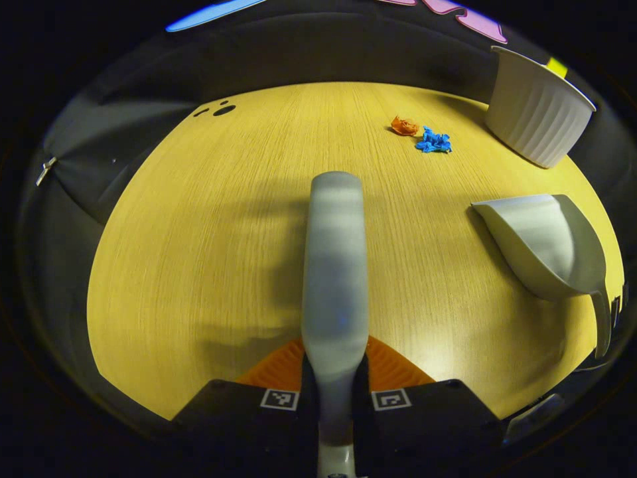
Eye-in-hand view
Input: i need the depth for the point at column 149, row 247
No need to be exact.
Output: approx. 19 centimetres
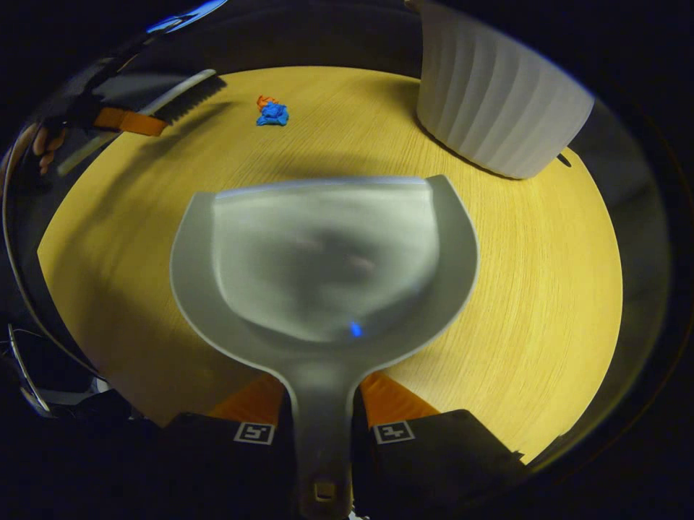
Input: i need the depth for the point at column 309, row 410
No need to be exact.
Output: approx. 9 centimetres
